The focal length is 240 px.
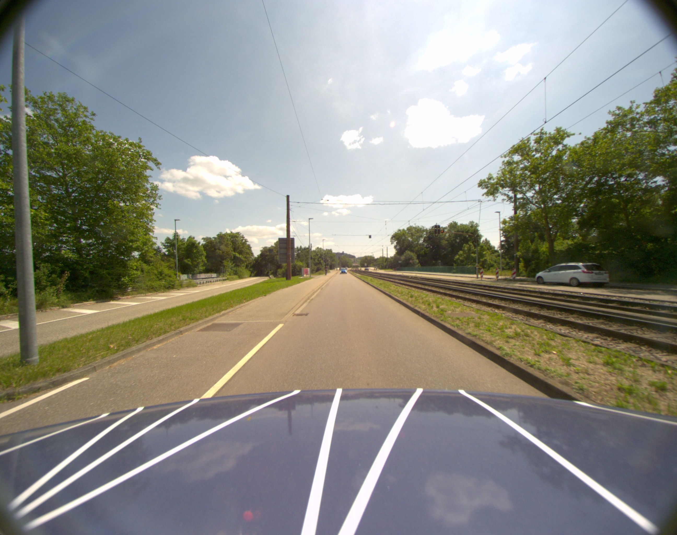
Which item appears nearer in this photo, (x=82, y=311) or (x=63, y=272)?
(x=82, y=311)

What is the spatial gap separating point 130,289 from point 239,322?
1981cm

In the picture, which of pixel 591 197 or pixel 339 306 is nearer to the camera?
pixel 339 306

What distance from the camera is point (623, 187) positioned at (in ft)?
55.9

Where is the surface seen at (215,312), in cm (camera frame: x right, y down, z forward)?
(-441, 148, 840)

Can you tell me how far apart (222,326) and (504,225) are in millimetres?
32222

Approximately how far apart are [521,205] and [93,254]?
3880 cm

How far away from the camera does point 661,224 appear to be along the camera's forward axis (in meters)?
17.2

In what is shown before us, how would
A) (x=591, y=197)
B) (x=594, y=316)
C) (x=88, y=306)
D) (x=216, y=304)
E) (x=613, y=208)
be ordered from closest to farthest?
(x=594, y=316), (x=216, y=304), (x=88, y=306), (x=613, y=208), (x=591, y=197)

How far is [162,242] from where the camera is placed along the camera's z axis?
34677 millimetres

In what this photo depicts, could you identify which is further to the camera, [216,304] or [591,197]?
[591,197]

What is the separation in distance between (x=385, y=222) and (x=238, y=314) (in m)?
25.2

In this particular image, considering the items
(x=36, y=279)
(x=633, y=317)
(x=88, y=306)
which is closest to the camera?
(x=633, y=317)

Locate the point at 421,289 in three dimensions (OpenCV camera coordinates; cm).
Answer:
(527, 123, 1536)

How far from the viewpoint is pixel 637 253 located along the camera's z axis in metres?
17.5

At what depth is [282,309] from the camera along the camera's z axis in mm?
9410

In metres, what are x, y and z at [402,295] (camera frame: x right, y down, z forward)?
(3.04, 1.23, 11.51)

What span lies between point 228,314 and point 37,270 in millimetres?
16458

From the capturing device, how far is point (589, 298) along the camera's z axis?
10153 millimetres

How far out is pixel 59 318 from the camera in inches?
434

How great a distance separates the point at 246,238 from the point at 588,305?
7161 cm

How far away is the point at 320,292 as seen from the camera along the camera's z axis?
16.5m

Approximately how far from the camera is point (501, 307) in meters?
9.07
